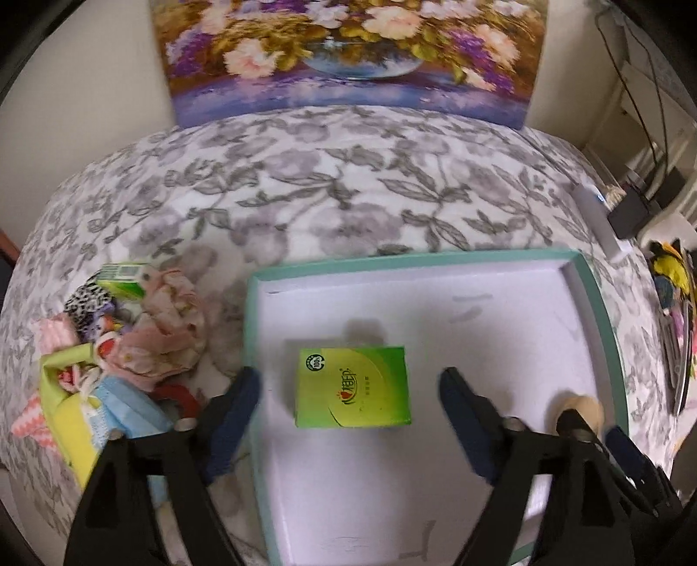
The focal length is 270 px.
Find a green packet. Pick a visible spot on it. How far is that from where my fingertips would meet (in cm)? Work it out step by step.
Where the fingertips would meet: pixel (346, 368), depth ≈ 13.1 cm
Green packet: pixel (344, 385), depth ≈ 14.2 cm
Ahead = object depth − fingertip depth = 14.2 − 13.1 = 1.1 cm
Right of the fingertips ≈ -0.1 cm
Down from the fingertips ≈ 1.3 cm
Total distance = √(ahead² + right² + down²) = √(1.1² + (-0.1)² + 1.3²) = 1.7 cm
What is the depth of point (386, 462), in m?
0.144
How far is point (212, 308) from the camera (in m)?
0.190
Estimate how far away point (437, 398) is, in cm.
16.0
